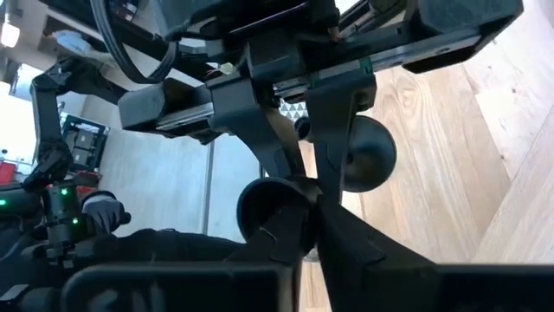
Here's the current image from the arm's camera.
camera depth of the surface at (443, 47)	113 mm
farther from viewpoint the surface at (415, 75) vs the surface at (270, 116)	The surface at (415, 75)
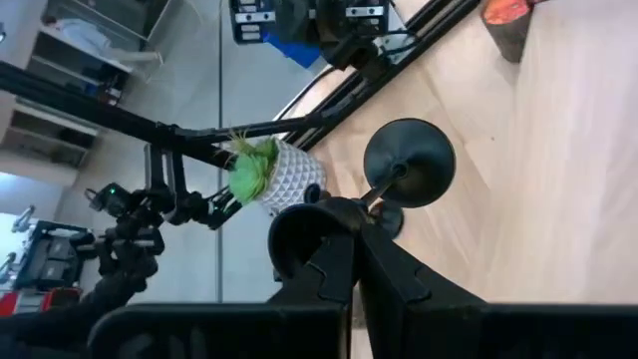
camera depth of the surface at (47, 233)	4867 mm
farther from viewpoint the surface at (30, 167) vs the surface at (554, 251)	The surface at (30, 167)
